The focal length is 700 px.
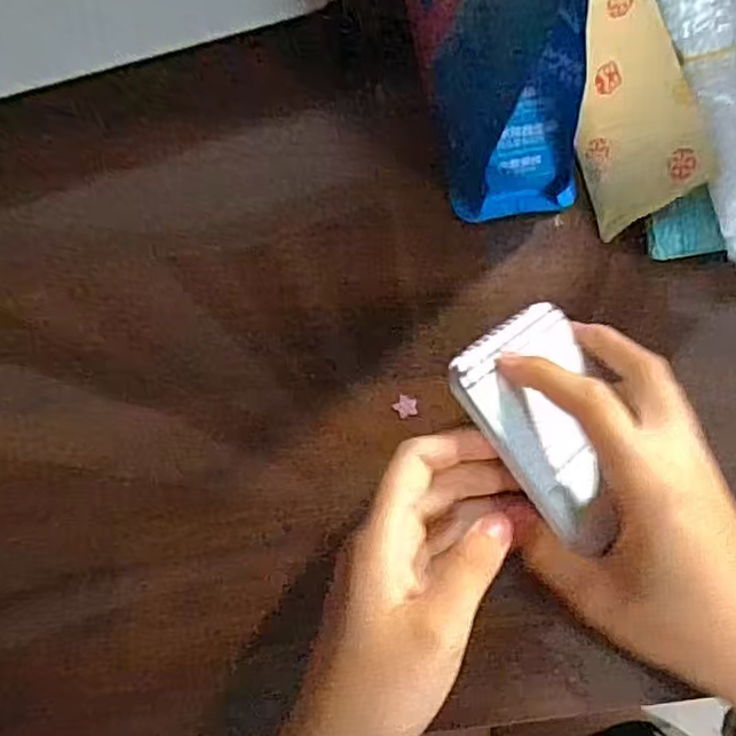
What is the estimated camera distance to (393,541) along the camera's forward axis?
25.3 cm

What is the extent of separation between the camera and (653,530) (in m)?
0.237

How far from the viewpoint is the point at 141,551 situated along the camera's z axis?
2.158 feet

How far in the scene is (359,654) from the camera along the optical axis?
0.235m

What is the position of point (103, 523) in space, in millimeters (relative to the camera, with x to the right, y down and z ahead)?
(-213, 142, 650)

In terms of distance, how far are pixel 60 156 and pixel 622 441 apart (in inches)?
12.64

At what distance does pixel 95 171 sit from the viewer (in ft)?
1.432

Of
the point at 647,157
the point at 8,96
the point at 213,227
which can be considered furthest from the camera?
the point at 213,227

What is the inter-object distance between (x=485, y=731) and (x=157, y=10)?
0.437m

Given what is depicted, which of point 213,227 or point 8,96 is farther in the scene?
point 213,227

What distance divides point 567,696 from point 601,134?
36.2 cm

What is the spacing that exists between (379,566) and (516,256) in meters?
0.216

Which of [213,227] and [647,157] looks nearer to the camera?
[647,157]

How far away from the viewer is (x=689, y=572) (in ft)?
0.758

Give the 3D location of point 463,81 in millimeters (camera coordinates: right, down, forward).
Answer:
(49, -122, 342)

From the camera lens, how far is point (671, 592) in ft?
0.765

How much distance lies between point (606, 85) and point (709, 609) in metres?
0.259

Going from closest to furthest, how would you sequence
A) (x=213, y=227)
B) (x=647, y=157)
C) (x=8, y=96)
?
(x=647, y=157)
(x=8, y=96)
(x=213, y=227)

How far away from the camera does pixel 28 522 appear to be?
24.48 inches

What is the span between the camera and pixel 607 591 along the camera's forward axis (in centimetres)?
24.5

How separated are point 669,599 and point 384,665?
0.353ft

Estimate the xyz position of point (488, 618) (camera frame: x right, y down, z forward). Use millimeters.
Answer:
(86, 179, 468)
